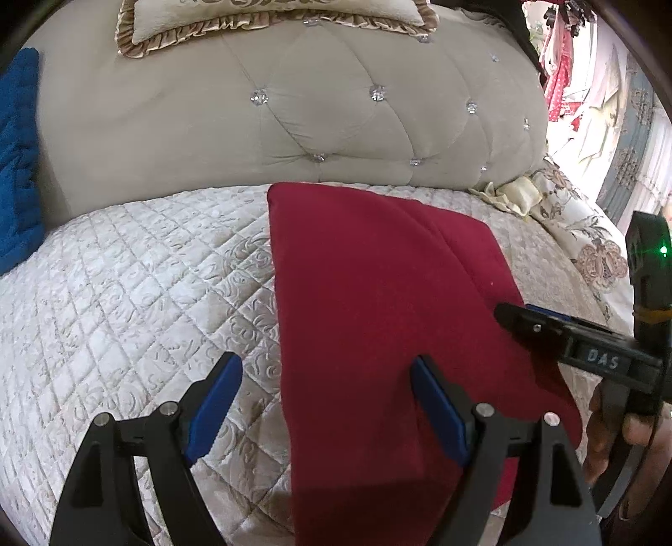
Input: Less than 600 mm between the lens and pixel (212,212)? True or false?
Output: True.
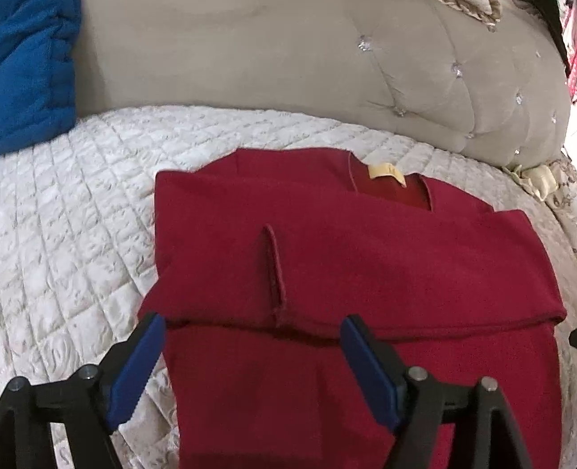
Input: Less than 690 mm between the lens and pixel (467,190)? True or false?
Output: True.
